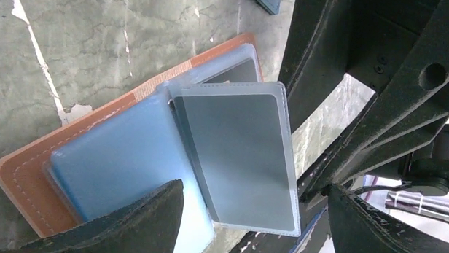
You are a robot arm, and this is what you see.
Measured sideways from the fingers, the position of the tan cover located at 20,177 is 0.078 meters to the left.
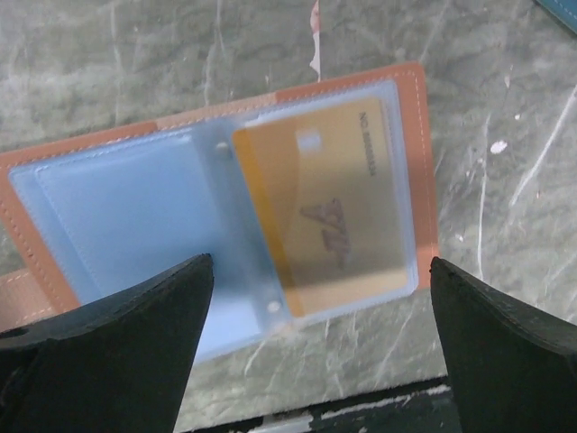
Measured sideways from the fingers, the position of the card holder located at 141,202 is 0.064 meters to the left.
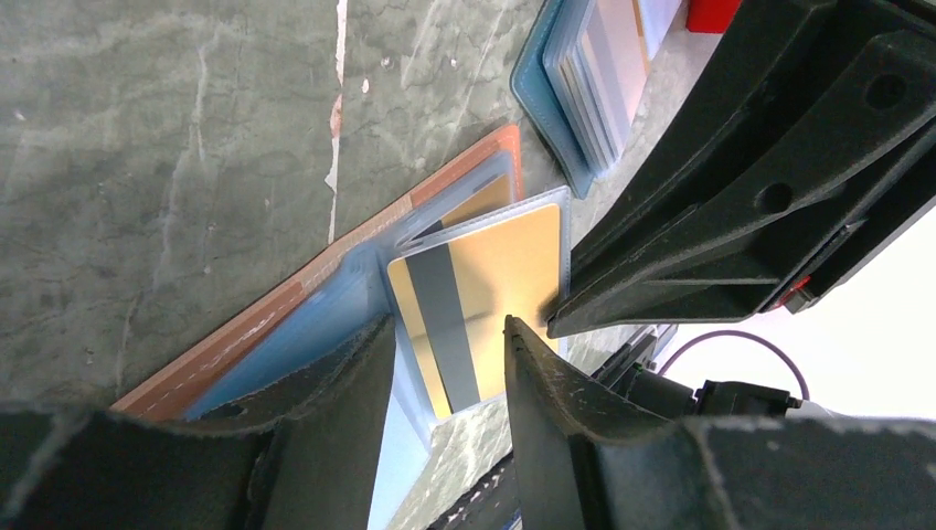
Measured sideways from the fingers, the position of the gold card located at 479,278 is 0.010 meters to the right.
